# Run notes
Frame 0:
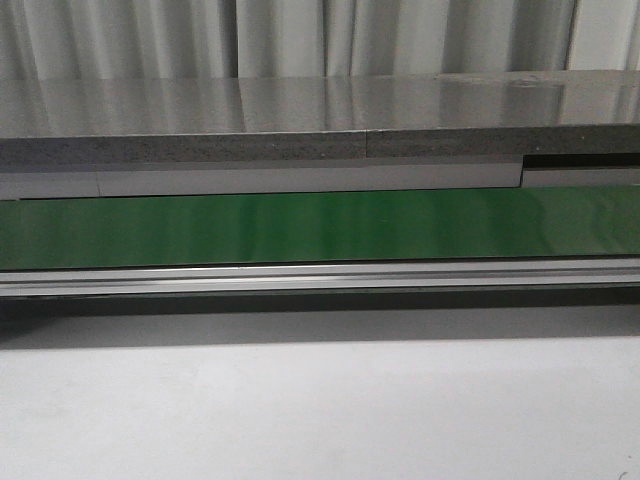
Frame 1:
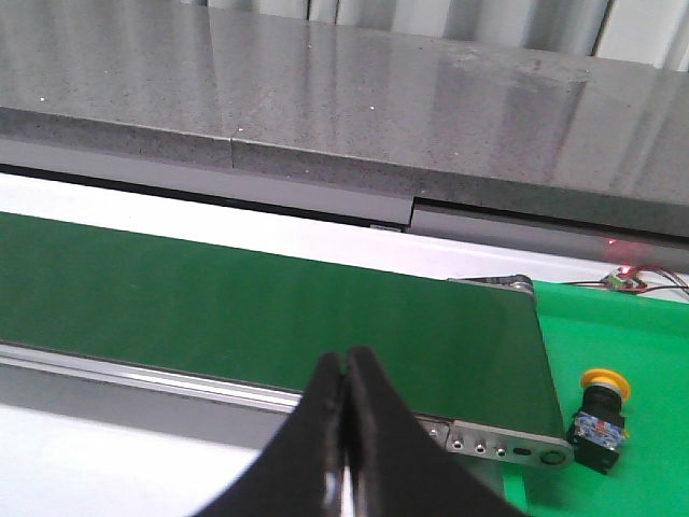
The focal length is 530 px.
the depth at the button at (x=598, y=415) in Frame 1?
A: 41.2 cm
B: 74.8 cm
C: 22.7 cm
A
